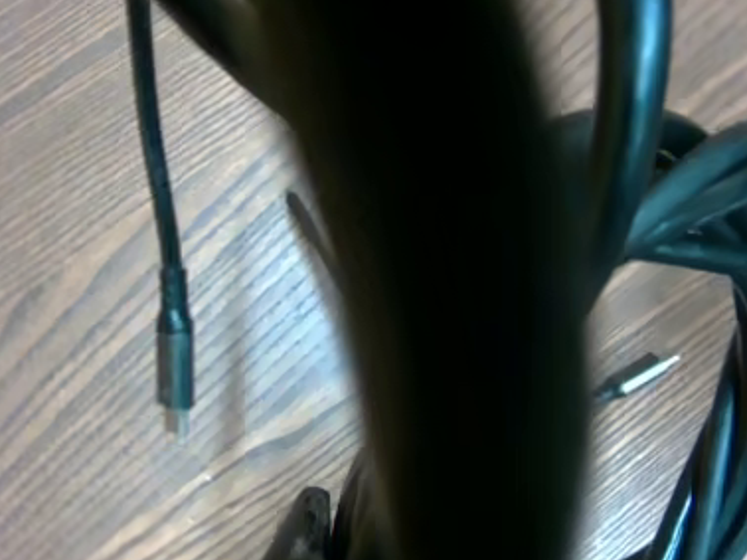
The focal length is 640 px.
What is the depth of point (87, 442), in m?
0.290
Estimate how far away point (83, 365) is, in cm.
29.7
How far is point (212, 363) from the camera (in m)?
0.298
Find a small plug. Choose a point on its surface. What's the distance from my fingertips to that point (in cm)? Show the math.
Where the fingertips would meet: at (367, 525), depth ≈ 9.5 cm
Small plug: at (176, 355), depth ≈ 29.9 cm
Ahead = object depth - fingertip depth = 29.9 - 9.5 = 20.4 cm
Right of the fingertips ≈ -9.1 cm
Down from the fingertips ≈ -0.7 cm
Total distance = √(ahead² + right² + down²) = √(20.4² + (-9.1)² + (-0.7)²) = 22.3 cm
